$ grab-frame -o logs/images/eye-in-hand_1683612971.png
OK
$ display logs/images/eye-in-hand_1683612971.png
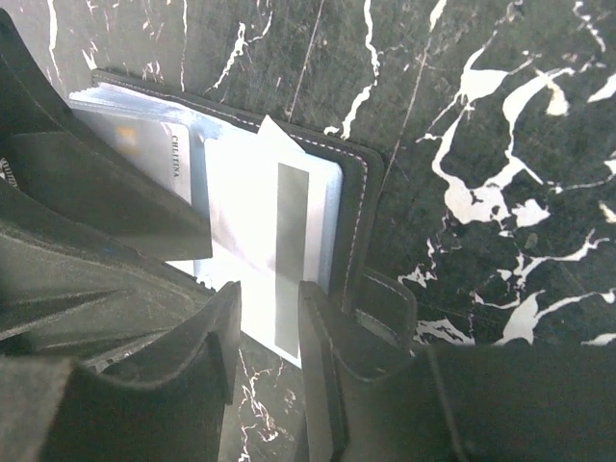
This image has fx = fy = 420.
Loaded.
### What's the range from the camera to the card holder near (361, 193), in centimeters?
13.1

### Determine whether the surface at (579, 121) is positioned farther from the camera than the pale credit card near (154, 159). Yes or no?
No.

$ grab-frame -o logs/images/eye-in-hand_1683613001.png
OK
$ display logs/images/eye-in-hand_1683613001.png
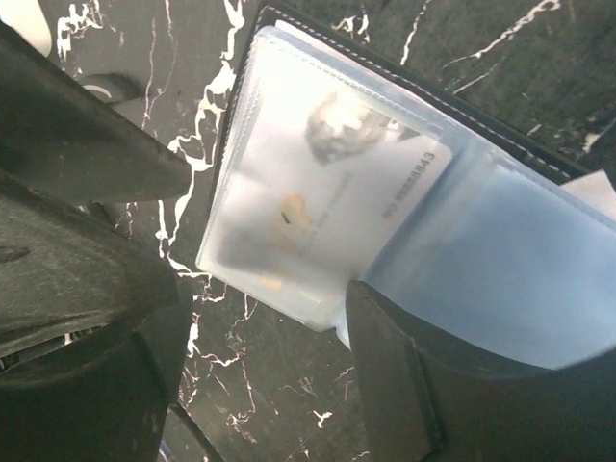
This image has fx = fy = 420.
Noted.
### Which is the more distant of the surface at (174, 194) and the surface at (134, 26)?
surface at (134, 26)

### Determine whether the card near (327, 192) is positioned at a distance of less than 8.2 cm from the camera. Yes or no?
No.

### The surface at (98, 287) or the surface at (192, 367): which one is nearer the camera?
surface at (98, 287)

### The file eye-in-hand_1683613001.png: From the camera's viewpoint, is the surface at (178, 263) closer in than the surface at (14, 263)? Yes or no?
No.

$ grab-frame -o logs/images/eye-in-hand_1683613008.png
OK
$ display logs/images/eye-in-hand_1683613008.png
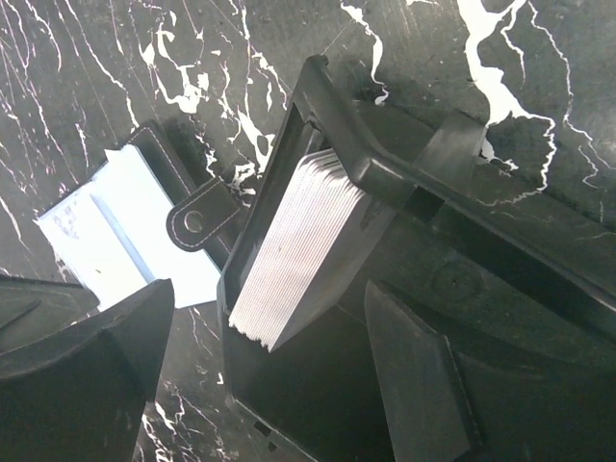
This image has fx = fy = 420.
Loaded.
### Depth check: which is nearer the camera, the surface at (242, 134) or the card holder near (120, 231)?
surface at (242, 134)

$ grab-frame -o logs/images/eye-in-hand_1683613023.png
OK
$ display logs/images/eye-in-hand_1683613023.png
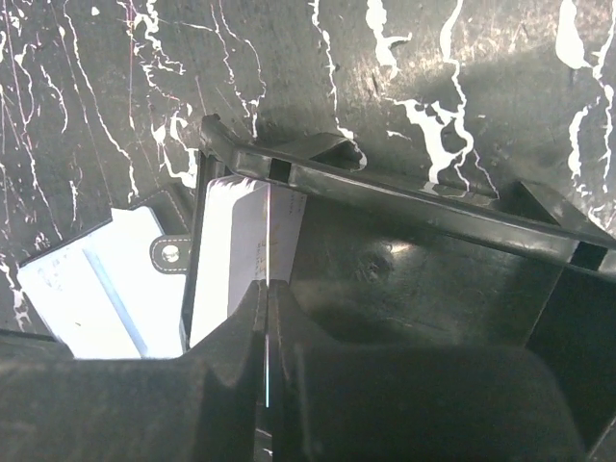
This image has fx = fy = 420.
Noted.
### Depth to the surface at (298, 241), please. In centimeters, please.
22.4

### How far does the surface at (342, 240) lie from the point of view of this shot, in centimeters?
21.8

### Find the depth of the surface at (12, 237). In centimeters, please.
28.8

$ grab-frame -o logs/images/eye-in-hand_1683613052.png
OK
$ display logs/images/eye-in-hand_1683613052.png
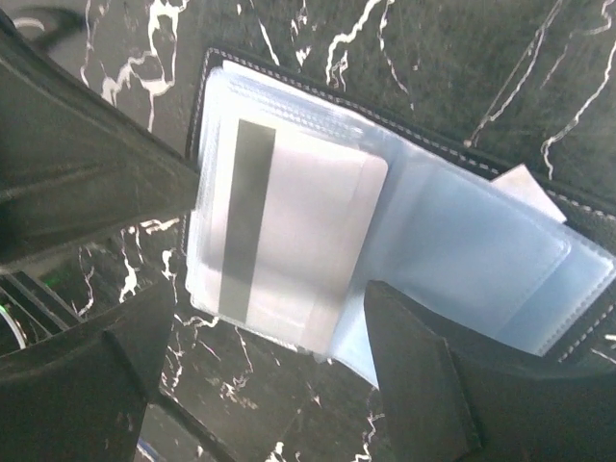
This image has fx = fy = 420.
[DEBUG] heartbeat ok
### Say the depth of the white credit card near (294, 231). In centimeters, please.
14.5

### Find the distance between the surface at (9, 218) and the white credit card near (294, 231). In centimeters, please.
9.0

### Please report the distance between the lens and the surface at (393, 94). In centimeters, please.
13.3

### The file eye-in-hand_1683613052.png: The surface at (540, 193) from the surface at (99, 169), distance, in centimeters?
13.0

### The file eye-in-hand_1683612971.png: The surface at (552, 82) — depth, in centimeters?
9.3

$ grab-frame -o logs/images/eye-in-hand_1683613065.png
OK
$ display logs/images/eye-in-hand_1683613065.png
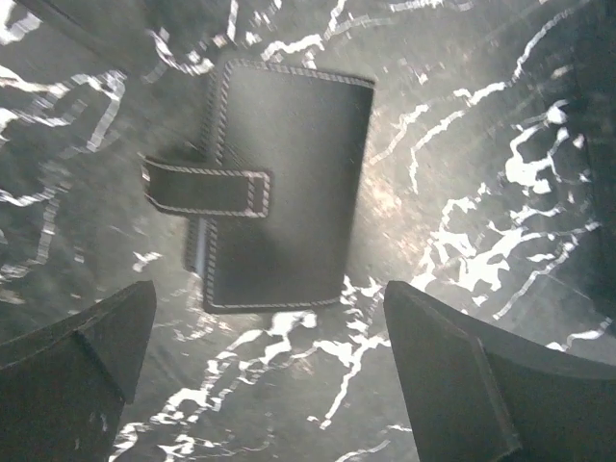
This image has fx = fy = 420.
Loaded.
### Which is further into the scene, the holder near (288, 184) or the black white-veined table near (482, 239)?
black white-veined table

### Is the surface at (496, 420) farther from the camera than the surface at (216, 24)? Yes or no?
No.

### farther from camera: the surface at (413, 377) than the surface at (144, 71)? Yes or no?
No.

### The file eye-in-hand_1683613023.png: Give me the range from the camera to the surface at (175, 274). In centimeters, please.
23.6

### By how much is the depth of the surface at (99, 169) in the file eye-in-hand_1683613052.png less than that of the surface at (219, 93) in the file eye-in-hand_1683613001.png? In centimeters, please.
4.9

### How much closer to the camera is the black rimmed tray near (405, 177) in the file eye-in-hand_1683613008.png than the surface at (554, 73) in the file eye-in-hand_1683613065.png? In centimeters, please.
10.9

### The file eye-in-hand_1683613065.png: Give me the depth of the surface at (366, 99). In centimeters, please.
18.6

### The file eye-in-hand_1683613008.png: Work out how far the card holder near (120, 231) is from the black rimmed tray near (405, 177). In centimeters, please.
20.0

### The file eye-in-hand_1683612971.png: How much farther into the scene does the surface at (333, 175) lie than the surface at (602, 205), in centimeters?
3.1

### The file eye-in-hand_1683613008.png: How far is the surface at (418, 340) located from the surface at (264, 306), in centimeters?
7.7

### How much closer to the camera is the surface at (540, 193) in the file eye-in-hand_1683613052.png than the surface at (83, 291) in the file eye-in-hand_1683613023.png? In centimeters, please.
14.0

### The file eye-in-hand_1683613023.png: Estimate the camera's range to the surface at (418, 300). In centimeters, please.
21.7

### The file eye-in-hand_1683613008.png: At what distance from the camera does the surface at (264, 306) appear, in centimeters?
16.1

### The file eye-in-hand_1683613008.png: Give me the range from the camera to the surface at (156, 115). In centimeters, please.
21.5

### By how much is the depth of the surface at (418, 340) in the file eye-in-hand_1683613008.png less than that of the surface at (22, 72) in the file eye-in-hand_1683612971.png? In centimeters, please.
4.0

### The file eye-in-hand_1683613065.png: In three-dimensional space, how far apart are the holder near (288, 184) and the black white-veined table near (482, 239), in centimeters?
10.6

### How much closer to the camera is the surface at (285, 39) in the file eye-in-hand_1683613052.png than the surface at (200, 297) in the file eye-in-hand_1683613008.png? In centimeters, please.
9.8

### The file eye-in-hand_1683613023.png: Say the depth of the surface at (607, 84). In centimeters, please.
17.0

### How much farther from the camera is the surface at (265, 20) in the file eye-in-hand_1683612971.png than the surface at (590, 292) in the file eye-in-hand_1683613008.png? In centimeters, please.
4.0

